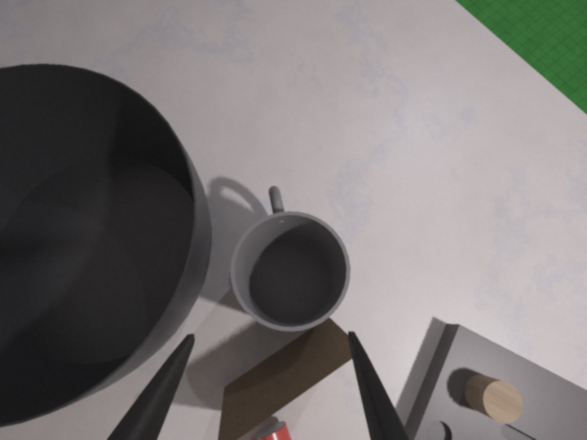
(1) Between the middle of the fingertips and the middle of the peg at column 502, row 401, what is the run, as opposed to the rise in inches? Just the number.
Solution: 7.2
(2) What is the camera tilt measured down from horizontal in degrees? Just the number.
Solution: 75
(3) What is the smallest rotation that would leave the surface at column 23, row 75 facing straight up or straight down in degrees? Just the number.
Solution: 90
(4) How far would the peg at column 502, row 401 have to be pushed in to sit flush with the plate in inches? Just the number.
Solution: 1.3
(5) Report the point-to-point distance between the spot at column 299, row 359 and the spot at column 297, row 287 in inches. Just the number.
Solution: 3.1
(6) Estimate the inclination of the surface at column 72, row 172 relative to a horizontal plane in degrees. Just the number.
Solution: 0
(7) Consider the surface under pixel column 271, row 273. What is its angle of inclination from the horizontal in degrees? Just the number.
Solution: 0
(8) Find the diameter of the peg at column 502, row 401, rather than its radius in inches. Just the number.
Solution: 1.2
